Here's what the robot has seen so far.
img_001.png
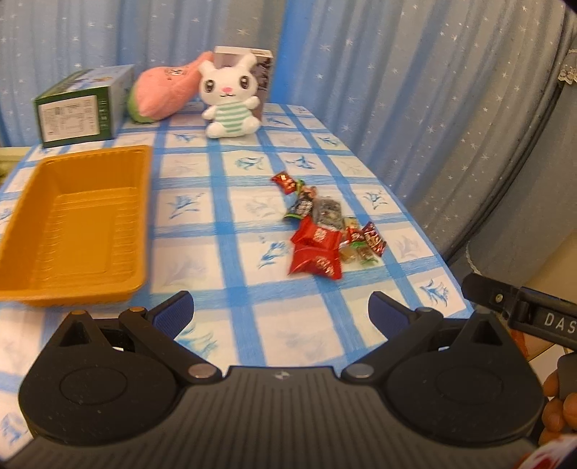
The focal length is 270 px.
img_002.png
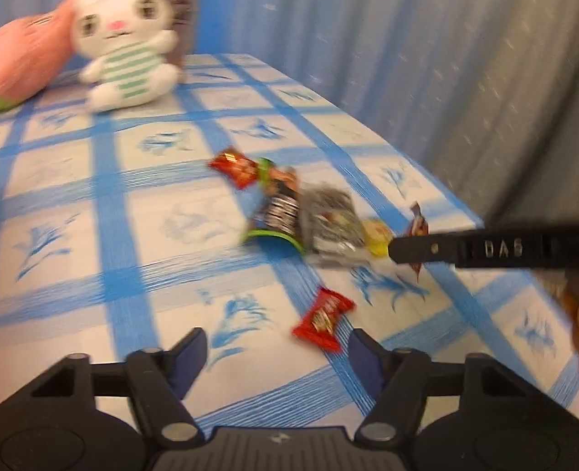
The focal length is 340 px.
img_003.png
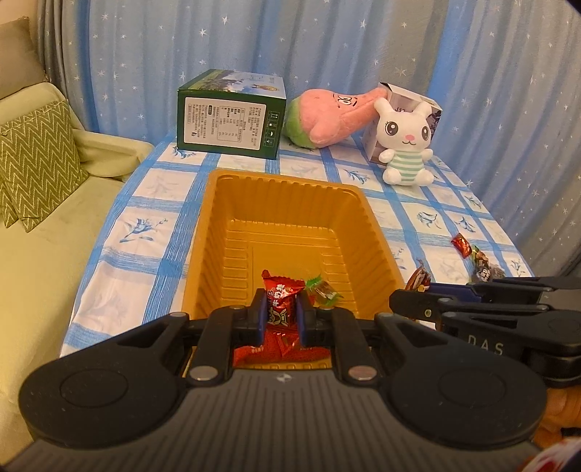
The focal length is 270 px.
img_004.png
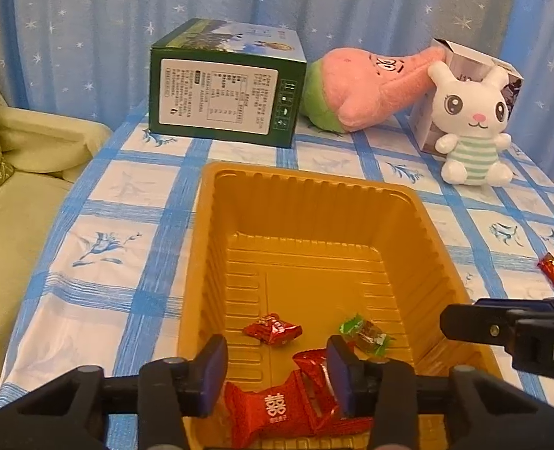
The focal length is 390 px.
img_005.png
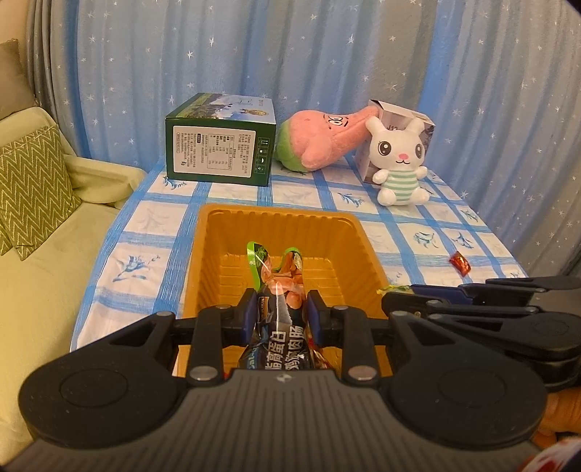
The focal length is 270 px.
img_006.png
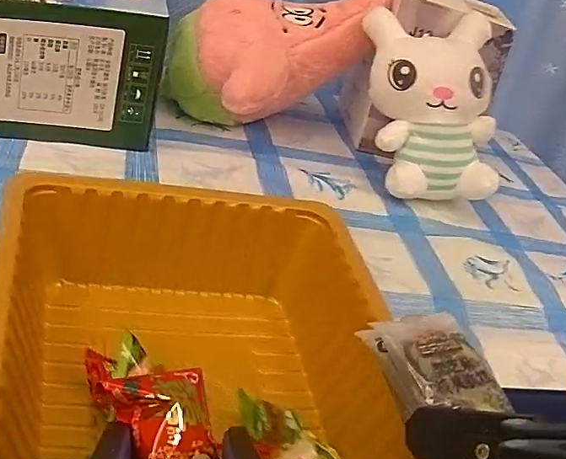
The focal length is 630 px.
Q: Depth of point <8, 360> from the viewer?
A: Around 25.4cm.
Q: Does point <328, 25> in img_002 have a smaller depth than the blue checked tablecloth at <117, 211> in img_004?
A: No.
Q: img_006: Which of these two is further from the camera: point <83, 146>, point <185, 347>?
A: Point <83, 146>.
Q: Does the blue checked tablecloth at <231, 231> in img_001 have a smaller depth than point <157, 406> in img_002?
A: No.
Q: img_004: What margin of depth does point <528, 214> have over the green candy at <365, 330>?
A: Around 22.4cm.
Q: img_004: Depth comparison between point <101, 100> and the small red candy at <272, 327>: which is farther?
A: Point <101, 100>.
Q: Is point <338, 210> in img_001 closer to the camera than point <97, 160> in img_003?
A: Yes.
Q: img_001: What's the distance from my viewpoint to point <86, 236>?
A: Around 31.1cm.
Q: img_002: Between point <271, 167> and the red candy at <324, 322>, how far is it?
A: Around 15.2cm.
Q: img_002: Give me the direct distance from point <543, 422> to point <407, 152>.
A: Around 101.9cm.
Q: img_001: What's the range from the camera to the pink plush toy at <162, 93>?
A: Around 51.1cm.
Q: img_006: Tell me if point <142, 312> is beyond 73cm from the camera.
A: No.
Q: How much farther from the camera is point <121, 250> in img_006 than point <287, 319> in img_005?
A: 25.4cm.
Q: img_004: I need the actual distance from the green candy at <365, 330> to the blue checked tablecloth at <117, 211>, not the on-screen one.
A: Around 26.9cm.
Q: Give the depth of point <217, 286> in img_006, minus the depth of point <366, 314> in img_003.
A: 12.9cm.
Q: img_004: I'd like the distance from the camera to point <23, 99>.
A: Around 103.1cm.
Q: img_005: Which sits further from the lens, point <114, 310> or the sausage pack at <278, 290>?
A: Point <114, 310>.
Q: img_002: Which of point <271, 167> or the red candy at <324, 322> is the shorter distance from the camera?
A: The red candy at <324, 322>.
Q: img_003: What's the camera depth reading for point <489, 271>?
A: Around 37.0cm.
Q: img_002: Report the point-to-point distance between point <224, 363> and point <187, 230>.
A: Around 10.8cm.
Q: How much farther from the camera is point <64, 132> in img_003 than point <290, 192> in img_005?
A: 21.1cm.
